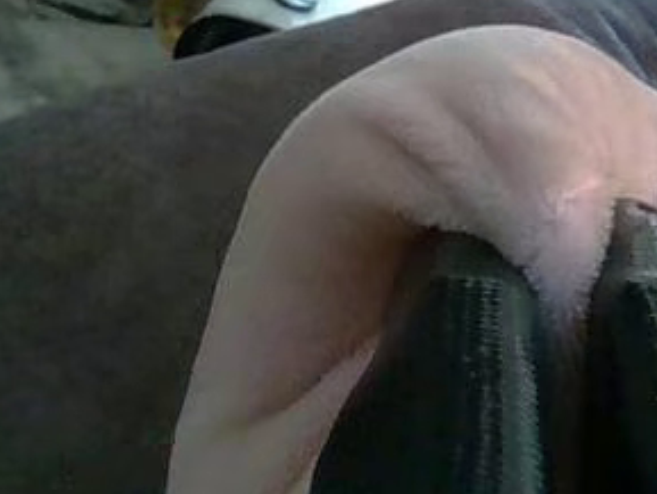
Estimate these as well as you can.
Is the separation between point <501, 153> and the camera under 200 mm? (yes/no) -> yes
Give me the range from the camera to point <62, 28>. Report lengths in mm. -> It's roughly 1116 mm from the lens.
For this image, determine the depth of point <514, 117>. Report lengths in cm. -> The depth is 8.7 cm.
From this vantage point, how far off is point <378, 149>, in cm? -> The camera is 9.2 cm from point <378, 149>.
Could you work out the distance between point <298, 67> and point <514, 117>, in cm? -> Straight line: 32.6 cm.
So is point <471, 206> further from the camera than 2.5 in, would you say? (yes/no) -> yes
